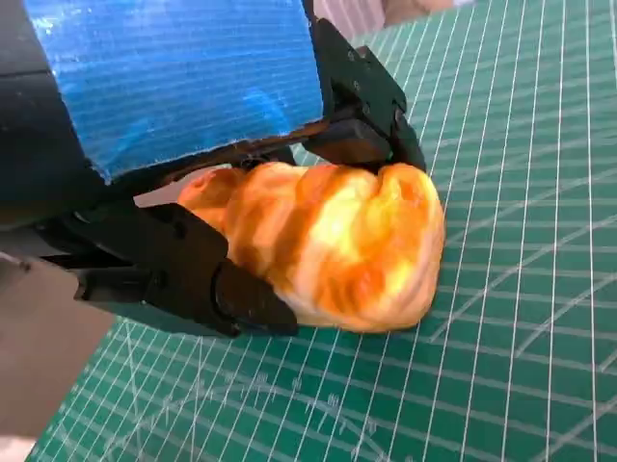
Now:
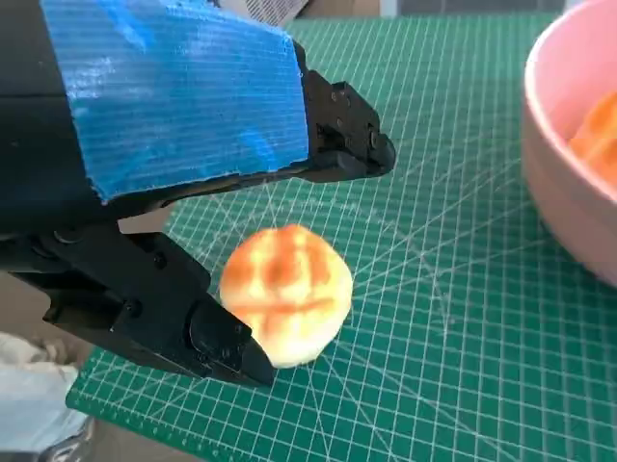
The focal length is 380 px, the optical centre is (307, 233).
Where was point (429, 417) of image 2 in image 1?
out of view
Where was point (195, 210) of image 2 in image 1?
[102, 382]
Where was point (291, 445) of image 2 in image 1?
out of view
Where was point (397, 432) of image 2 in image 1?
out of view
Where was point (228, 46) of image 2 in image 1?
moved
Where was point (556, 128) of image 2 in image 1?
out of view
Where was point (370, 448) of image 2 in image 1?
out of view
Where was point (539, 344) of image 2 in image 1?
out of view
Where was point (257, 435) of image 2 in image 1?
out of view
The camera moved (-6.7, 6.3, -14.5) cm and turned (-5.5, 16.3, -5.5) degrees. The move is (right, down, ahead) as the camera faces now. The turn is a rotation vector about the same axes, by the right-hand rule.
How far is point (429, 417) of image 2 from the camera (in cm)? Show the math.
Match in image 1: out of view, so can't triangulate
Depth by eye ~ 18.9 cm
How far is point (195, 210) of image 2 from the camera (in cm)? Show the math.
Match in image 1: (102, 382)
Lens distortion: small
Corrected for the turn = (102, 382) rotated by (5.5, -16.3, 5.5) degrees = (-73, 341)
Shift in x = -73 - 195 = -268 px
Pixels from centre = -73 - 307 = -380 px
Depth = (focal length * move right - pixels from centre * move ahead) / shift = (380 * (-6.7) - (-380) * (-14.5)) / (-268) = (-2546 - 5510) / (-268) = -8056 / (-268) = 30.1 cm
